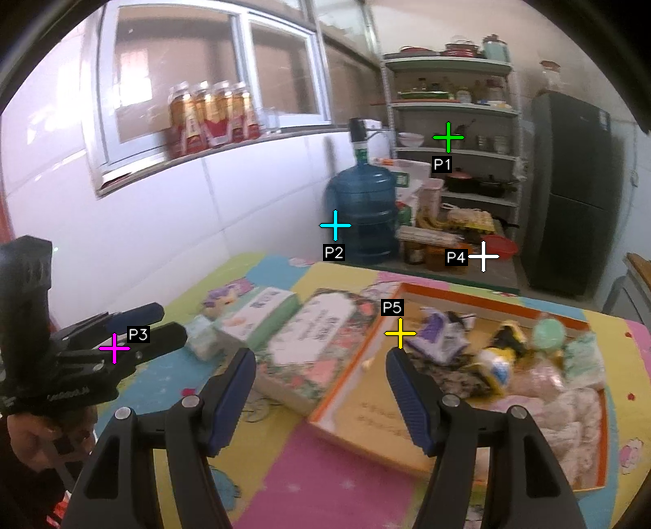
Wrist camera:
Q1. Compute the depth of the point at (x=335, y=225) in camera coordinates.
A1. About 1084 mm from the camera.

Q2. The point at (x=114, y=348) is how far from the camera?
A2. Roughly 106 mm.

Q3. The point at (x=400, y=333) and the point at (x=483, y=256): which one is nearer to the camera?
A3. The point at (x=400, y=333) is in front.

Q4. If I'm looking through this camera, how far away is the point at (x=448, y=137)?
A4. Roughly 1477 mm from the viewpoint.

